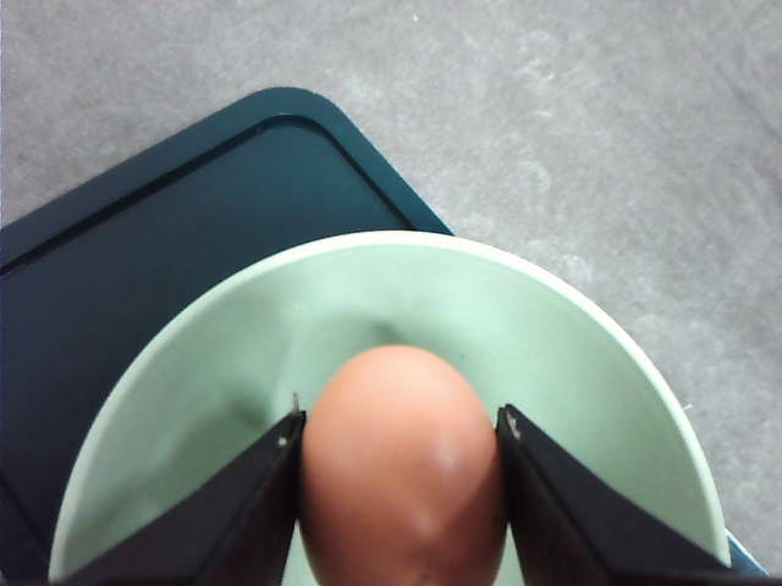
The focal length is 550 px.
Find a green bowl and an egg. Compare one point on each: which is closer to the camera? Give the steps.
Green bowl: pixel (264, 336), depth: about 14.4 cm
Egg: pixel (400, 507), depth: about 9.8 cm
Comparison: 9.8 < 14.4
Closer: egg
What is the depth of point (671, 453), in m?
0.132
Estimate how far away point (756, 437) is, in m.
0.201
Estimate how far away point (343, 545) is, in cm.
10.0
